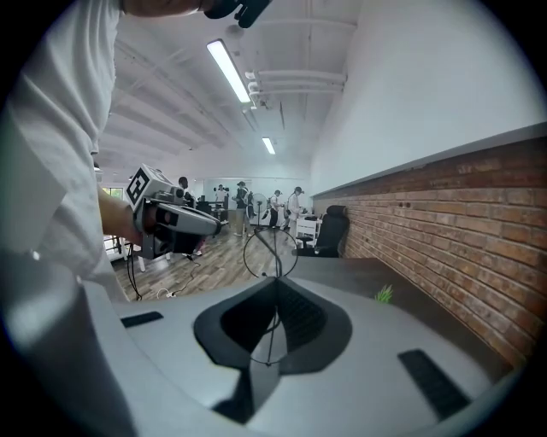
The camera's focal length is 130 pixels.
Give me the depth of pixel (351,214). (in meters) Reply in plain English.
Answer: The z-distance from the camera to pixel (351,214) is 1.503 m.
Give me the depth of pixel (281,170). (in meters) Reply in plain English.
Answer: The z-distance from the camera to pixel (281,170) is 4.805 m.
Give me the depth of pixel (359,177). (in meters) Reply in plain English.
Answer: The z-distance from the camera to pixel (359,177) is 1.075 m.
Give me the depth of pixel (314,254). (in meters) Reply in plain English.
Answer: The z-distance from the camera to pixel (314,254) is 1.745 m.
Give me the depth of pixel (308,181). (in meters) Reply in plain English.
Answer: The z-distance from the camera to pixel (308,181) is 4.853 m.
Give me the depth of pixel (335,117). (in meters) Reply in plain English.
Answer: The z-distance from the camera to pixel (335,117) is 1.673 m.
